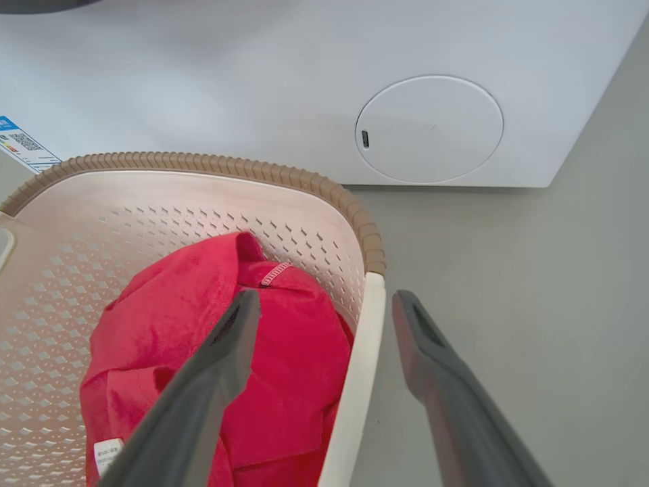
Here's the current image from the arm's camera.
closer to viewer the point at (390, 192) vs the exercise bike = Not in this picture
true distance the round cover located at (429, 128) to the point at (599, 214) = 0.237 m
